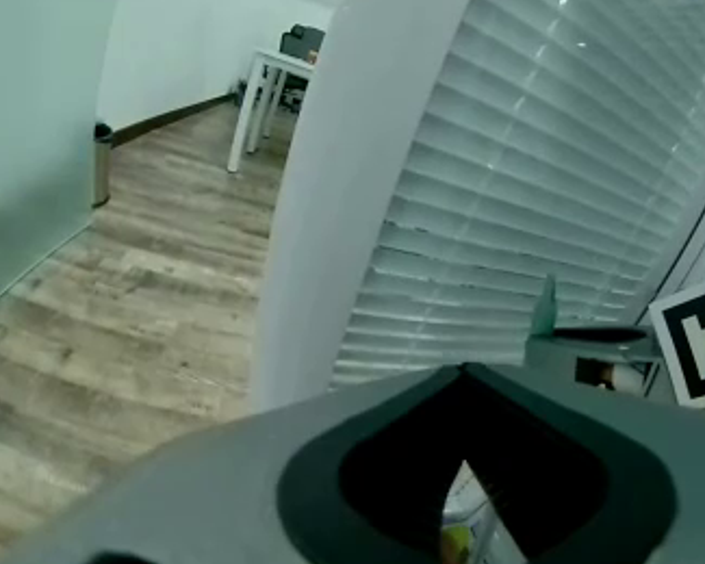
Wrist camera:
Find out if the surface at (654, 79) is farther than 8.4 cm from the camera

Yes.

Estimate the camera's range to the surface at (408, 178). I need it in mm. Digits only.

229

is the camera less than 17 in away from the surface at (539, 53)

Yes.

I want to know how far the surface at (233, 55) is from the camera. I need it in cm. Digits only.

316.2

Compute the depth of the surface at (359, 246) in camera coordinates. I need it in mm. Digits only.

232

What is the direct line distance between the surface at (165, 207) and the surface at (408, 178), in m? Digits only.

1.613

